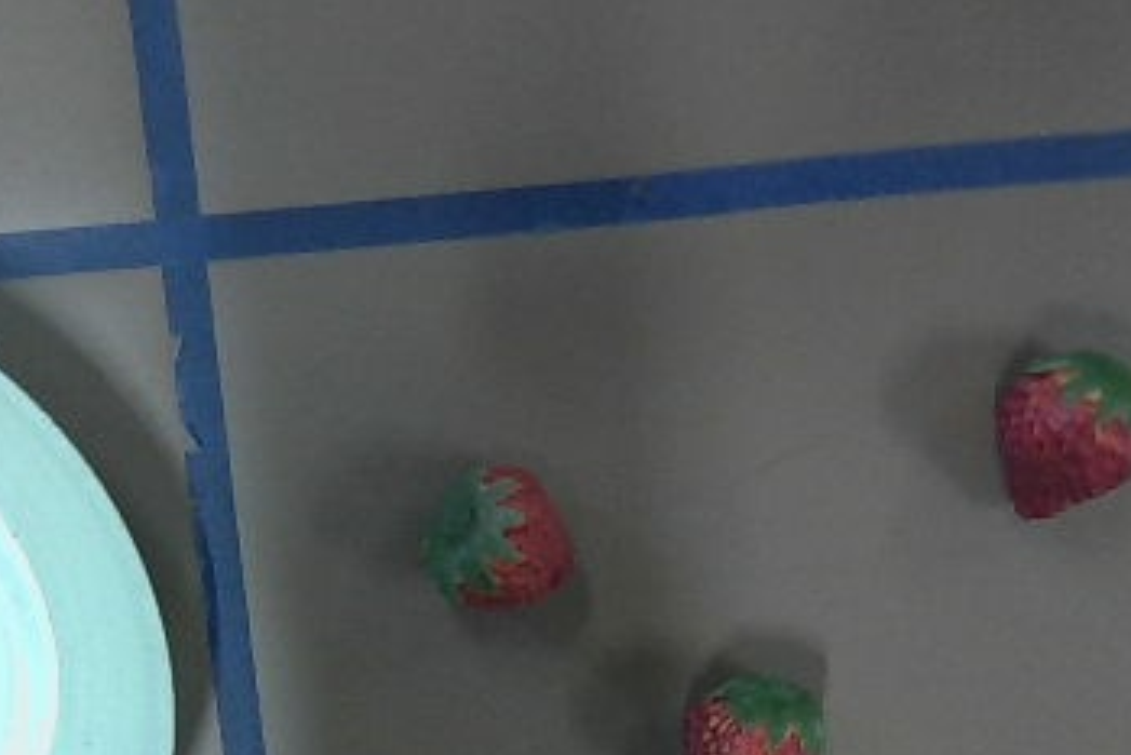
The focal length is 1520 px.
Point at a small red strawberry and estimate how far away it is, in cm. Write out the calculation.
Position in the image: (1074, 416)
Opposite edges: (1059, 358), (1090, 498)
Span in the image = sqrt((1090 - 1059)^2 + (498 - 358)^2) = 143 px
True span: about 3.1 cm
Depth = focal length * true span / span in the image = 1520 * 3.1 / 143 = 33.0 cm
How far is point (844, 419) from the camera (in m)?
0.346
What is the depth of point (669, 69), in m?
0.321
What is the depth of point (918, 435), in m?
0.348
